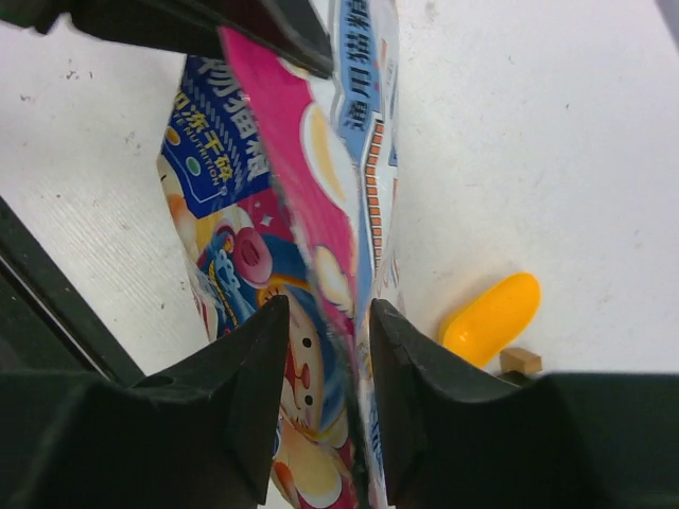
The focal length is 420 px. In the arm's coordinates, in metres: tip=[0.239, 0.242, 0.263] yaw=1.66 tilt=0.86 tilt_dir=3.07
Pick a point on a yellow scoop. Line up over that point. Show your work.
Yellow scoop: at (480, 329)
Spot straight below the gripper: (328, 305)
Offset right in the picture ≈ 0.195 m
Offset up in the picture ≈ -0.063 m
Picture right, in the arm's axes = (cos(yaw), sin(yaw)) = (cos(1.66), sin(1.66)) = (-0.089, 0.996)
Picture up, in the arm's axes = (-sin(yaw), cos(yaw)) = (-0.996, -0.089)
Move = offset right × picture right + offset up × picture up = 0.195 × (-0.089, 0.996) + (-0.063) × (-0.996, -0.089) = (0.045, 0.200) m
Target = tip + move = (0.239, 0.242) + (0.045, 0.200) = (0.284, 0.442) m
Length of the move = √(0.045² + 0.200²) = 0.205 m
Lined up before moving (within 0.02 m)? 0.205 ≥ 0.02, so no
